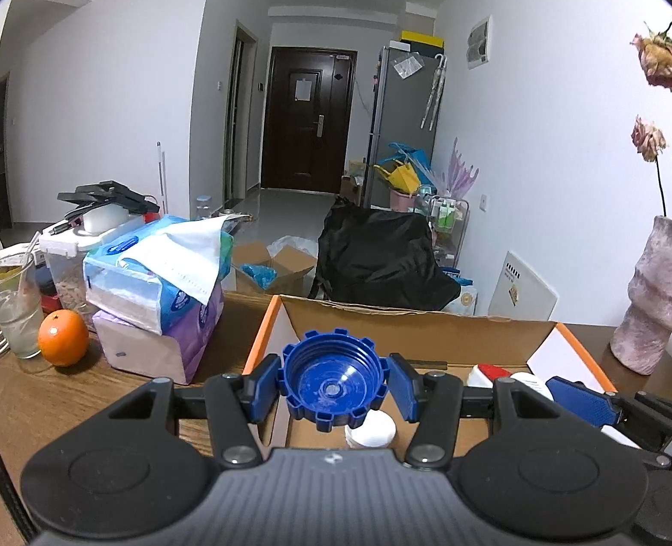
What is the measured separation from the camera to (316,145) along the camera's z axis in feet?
13.717

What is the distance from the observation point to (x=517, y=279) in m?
1.167

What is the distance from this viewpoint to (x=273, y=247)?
2.078 m

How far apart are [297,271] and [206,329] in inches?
54.17

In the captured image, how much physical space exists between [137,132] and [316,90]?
2598mm

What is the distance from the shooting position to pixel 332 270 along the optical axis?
1267mm

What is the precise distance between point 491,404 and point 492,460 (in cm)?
4.2

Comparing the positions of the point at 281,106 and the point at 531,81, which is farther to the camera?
the point at 281,106

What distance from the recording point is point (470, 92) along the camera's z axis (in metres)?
1.741

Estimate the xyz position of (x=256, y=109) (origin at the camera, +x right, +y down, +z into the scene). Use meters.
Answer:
(-1.019, -2.110, 3.669)

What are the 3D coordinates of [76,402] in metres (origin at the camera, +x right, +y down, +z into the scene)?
(-0.246, 0.120, 0.211)

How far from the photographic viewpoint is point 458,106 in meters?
1.991

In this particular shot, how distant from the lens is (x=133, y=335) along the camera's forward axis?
23.9cm

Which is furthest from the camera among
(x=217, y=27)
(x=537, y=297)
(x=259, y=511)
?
(x=217, y=27)

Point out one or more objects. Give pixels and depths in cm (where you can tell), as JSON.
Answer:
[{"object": "wooden counter", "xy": [79, 395], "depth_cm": 21.9}, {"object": "blue ribbed screw cap", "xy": [334, 385], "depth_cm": 14.2}, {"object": "pink vase", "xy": [650, 313]}, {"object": "open cardboard box", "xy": [422, 334], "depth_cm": 31.8}, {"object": "glass", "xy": [16, 305]}, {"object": "white cap", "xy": [371, 429], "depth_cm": 23.1}]

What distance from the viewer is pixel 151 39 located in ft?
5.631

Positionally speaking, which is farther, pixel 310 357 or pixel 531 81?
pixel 531 81

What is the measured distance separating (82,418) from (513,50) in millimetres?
1928
